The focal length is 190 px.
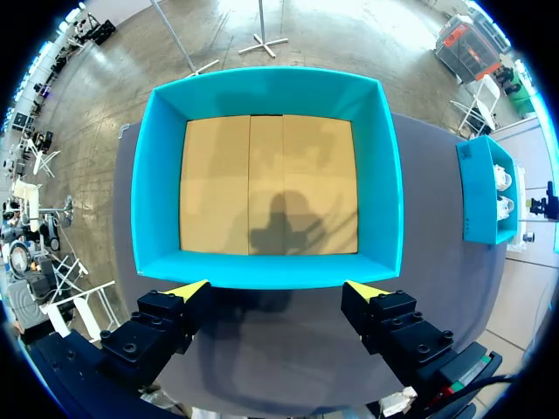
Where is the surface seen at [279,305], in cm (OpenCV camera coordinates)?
(0.5, 18.5, 34.3)

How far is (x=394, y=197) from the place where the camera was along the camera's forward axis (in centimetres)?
21.4

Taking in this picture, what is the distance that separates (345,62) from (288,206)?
159.5 centimetres

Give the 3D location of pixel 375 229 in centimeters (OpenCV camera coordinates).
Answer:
(16.0, 2.5, 27.3)

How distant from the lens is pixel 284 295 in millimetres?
343

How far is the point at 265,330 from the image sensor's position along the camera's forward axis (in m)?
0.343

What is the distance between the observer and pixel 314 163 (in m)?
0.339

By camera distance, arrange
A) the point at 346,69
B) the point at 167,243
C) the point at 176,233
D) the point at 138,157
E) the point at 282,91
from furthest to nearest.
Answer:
the point at 346,69, the point at 176,233, the point at 167,243, the point at 282,91, the point at 138,157

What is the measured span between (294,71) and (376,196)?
23.1 cm

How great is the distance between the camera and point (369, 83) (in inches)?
8.19

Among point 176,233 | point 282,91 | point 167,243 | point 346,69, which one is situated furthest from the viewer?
point 346,69

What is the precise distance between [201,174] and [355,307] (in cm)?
34.3

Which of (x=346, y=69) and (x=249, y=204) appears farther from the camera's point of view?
(x=346, y=69)

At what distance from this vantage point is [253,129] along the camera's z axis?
33.7cm

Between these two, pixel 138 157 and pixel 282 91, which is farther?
pixel 282 91

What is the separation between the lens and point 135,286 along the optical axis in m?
0.342

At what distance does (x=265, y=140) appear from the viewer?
33.8 centimetres

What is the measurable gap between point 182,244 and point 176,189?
112 mm

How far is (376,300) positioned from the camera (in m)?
0.066

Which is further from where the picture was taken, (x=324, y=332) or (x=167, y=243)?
(x=324, y=332)

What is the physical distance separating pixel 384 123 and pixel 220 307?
450 mm

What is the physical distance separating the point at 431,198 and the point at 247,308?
509 millimetres

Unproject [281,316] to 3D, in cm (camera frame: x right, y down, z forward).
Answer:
(0.8, 21.4, 34.3)
